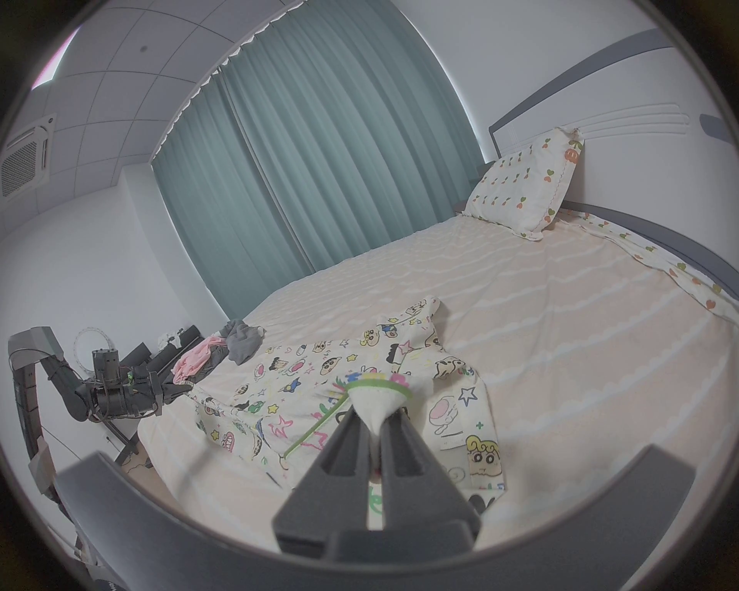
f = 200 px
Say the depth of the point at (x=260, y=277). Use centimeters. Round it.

Approximately 199 cm.

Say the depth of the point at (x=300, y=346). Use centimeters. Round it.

Approximately 51 cm.

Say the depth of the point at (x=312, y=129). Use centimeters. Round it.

Approximately 127 cm.

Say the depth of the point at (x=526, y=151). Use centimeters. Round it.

Approximately 55 cm.

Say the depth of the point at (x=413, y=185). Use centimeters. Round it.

Approximately 139 cm.

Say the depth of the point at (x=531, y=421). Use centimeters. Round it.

Approximately 15 cm.

